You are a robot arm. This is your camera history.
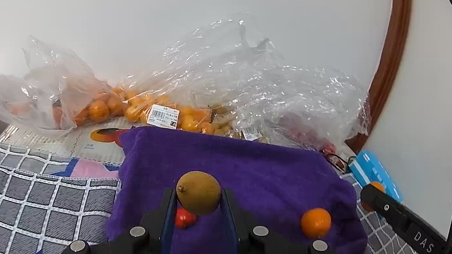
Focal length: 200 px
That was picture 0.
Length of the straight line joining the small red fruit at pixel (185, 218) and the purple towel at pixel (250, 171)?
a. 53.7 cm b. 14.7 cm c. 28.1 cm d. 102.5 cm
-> b.
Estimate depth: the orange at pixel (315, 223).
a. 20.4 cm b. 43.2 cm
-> a.
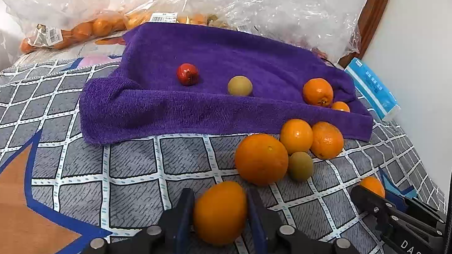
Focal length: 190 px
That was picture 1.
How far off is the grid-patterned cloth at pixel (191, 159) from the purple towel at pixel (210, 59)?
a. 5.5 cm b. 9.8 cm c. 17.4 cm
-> c.
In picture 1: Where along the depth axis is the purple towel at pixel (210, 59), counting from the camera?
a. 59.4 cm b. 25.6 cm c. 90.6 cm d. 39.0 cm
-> b.
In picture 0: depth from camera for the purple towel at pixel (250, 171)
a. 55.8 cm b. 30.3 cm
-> b.
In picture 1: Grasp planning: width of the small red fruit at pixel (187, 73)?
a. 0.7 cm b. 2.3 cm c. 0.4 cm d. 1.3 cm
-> b.
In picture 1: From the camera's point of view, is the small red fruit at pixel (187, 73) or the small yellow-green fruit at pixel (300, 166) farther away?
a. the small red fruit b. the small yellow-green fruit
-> a.
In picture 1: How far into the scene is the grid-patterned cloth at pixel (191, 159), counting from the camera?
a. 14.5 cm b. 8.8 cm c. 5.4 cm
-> a.
